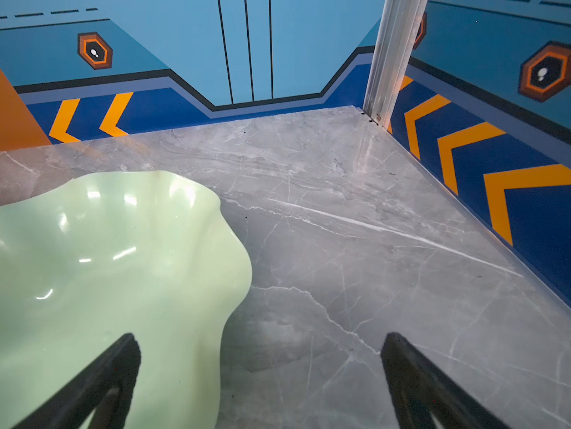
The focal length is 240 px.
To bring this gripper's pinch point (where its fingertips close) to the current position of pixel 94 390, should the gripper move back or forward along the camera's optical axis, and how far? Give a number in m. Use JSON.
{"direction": "back", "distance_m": 0.029}

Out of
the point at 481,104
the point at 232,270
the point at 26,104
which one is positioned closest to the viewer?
the point at 232,270

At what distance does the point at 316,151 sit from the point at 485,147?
195 millimetres

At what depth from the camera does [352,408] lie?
15.3 cm

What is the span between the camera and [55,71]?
0.322 m

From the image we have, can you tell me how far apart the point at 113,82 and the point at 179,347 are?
388mm

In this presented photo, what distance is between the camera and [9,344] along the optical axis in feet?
0.513

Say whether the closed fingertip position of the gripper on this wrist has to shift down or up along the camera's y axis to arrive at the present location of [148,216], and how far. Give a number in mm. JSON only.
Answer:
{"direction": "up", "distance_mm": 47}

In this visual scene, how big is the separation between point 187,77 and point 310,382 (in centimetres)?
41.3

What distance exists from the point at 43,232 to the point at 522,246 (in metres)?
0.467

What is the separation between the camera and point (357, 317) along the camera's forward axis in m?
0.189

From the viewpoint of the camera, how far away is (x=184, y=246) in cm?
19.8

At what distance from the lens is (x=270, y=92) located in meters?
0.419

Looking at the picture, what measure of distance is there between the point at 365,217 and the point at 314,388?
0.511 ft

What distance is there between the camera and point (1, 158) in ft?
1.081

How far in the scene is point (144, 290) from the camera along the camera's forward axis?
0.632ft

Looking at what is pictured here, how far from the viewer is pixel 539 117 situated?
25.0cm

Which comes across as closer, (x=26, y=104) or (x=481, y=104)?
(x=481, y=104)

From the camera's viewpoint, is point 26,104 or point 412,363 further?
point 26,104

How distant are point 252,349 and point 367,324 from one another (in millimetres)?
87

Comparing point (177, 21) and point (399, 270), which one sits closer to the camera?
point (399, 270)

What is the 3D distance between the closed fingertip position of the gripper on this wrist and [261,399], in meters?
0.083

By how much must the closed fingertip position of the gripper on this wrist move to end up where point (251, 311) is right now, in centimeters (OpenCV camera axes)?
(-2.0, 2.2, 9.3)

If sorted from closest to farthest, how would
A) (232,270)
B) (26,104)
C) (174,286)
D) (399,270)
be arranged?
(232,270), (174,286), (399,270), (26,104)

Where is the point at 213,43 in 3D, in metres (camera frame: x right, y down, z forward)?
(-0.111, -0.243, 0.354)

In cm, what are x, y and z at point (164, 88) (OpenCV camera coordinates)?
(-20.0, -19.2, 37.3)

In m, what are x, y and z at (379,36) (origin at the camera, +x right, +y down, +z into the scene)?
(0.150, -0.269, 0.401)
